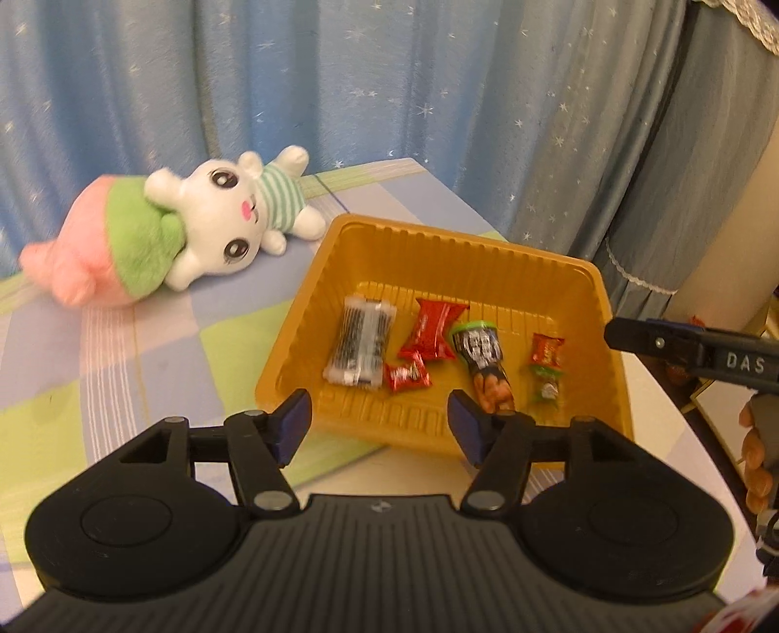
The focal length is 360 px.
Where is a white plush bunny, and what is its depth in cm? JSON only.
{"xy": [238, 224], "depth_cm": 33.8}
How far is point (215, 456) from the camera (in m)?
0.087
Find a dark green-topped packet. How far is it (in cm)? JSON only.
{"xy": [482, 357], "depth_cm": 30.5}
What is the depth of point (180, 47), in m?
0.323
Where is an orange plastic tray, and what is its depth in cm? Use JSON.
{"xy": [604, 311], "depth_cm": 28.8}
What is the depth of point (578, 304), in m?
0.328
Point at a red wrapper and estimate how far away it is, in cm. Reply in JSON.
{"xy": [433, 329], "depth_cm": 30.9}
